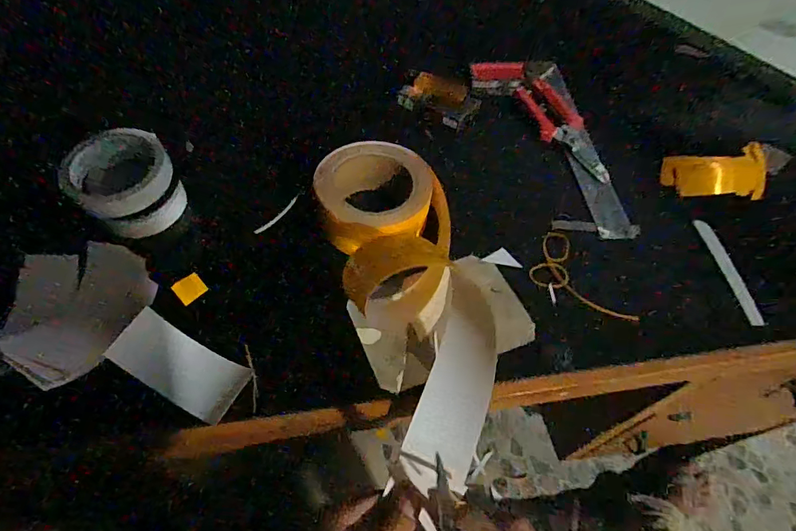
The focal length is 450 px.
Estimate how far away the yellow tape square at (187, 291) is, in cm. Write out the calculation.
Opposite edges: (177, 297), (201, 279)
Real size ≈ 2.9 cm
Size in pixels = √((201 − 177)² + (297 − 279)²) = 30 px
Distance from the camera = focal length × real size / size in pixels = 450 × 2.9 / 30 = 43.5 cm
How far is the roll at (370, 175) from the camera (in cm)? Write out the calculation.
Opposite edges: (322, 219), (441, 185)
Real size ≈ 12.3 cm
Size in pixels = √((441 − 322)² + (219 − 185)²) = 124 px
Distance from the camera = focal length × real size / size in pixels = 450 × 12.3 / 124 = 44.6 cm
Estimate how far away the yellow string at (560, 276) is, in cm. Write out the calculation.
Opposite edges: (551, 230), (633, 323)
Real size ≈ 11.9 cm
Size in pixels = √((633 − 551)² + (323 − 230)²) = 124 px
Distance from the camera = focal length × real size / size in pixels = 450 × 11.9 / 124 = 43.2 cm
